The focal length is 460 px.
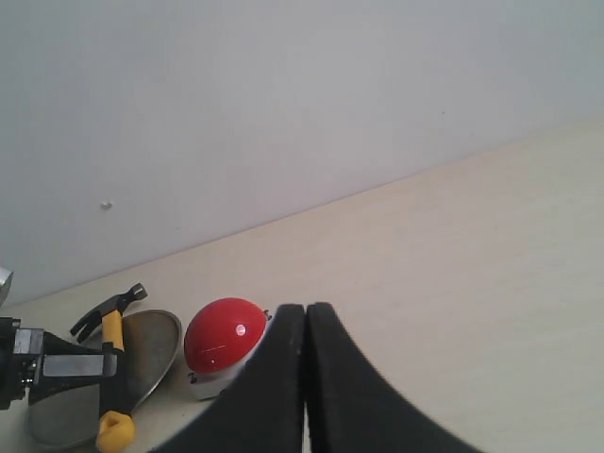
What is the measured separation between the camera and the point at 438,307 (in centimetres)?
46.0

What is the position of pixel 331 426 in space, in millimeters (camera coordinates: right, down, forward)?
(4, 31, 67)

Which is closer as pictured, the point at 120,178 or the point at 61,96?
the point at 61,96

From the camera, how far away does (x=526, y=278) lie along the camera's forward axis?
1.472 ft

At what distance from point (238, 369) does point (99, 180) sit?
414 mm

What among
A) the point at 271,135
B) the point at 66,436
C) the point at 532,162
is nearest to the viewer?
the point at 66,436

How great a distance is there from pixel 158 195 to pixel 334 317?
66.8 centimetres

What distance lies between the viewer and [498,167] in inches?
24.79

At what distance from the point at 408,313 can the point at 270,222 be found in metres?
0.333

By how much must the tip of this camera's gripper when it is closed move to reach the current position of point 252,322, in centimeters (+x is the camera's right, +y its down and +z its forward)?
(-5.0, 8.1, 35.1)

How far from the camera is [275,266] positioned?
63.7 cm

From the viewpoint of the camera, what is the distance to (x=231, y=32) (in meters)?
0.597

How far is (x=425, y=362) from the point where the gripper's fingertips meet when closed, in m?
0.328

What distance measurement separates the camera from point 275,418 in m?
0.069

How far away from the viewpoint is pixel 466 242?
0.527 m

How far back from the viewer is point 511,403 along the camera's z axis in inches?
13.89

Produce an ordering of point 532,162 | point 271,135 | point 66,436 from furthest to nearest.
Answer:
1. point 271,135
2. point 532,162
3. point 66,436

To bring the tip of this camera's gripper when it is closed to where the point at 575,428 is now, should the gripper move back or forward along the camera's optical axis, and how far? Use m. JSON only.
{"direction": "forward", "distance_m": 0.200}

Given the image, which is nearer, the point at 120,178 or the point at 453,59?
the point at 453,59

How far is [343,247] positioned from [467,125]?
24.9 cm

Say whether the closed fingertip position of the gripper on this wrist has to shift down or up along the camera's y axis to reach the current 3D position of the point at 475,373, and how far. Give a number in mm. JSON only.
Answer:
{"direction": "down", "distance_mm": 101}

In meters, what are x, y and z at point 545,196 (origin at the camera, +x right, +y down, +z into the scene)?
(0.282, -0.014, 0.542)

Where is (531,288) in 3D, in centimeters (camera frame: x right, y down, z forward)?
(21.5, 7.4, 43.6)

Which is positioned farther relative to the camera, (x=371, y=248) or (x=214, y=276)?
(x=214, y=276)

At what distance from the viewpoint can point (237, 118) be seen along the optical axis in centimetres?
65.9

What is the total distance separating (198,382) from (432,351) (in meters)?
0.230

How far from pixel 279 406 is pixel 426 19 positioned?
598mm
